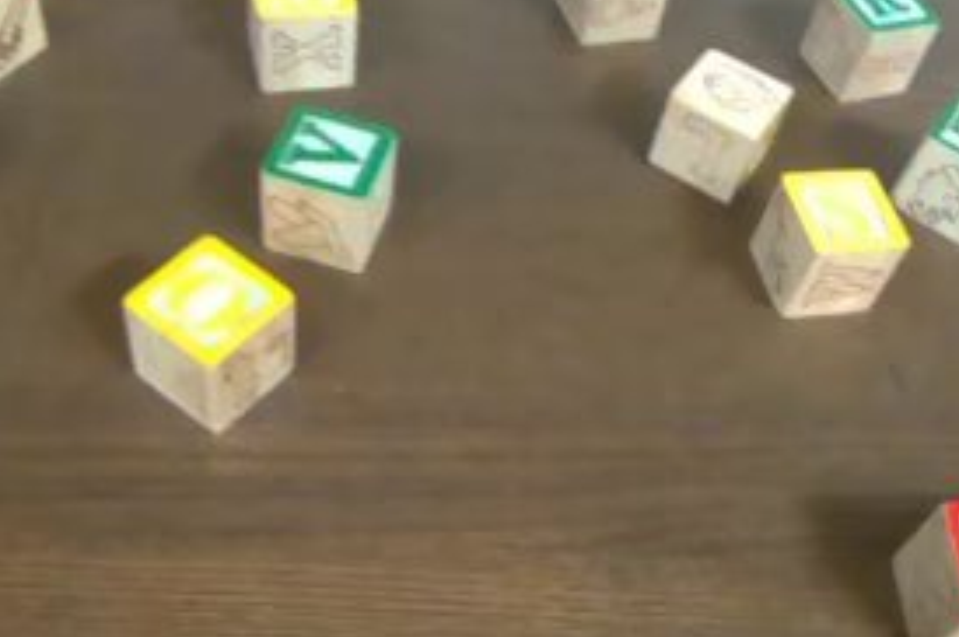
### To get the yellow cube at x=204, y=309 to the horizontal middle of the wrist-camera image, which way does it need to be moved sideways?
Right

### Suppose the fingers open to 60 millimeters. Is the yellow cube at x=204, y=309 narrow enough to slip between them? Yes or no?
Yes

